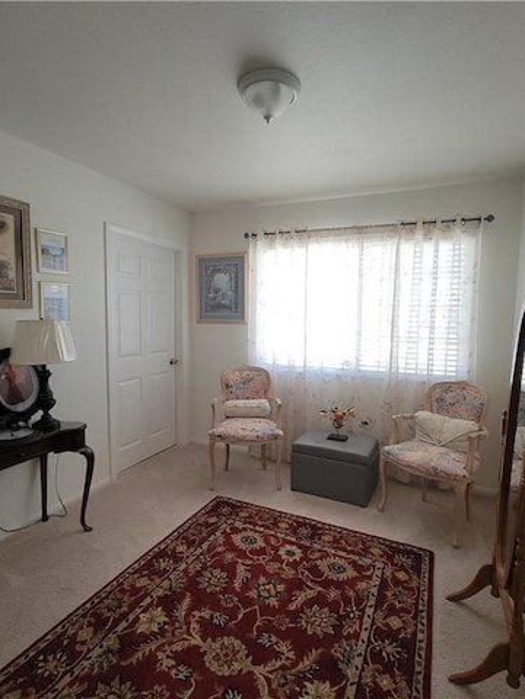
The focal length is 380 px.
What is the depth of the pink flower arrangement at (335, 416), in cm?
311.7
